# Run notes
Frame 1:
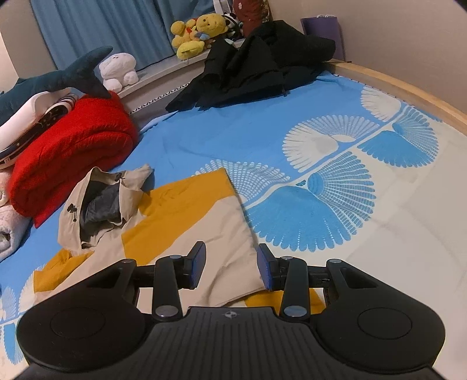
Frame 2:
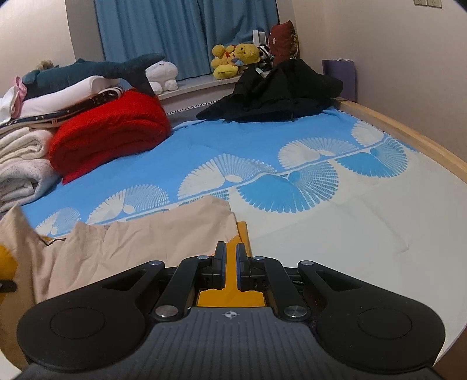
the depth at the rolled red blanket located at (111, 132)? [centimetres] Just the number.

76.6

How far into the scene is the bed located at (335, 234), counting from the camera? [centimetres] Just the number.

37.9

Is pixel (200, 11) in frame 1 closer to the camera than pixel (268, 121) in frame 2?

Nope

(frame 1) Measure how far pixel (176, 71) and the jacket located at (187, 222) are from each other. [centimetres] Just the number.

97.9

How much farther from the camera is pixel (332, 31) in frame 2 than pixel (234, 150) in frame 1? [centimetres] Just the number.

53.0

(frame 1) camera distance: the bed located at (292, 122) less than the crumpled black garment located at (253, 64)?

Yep

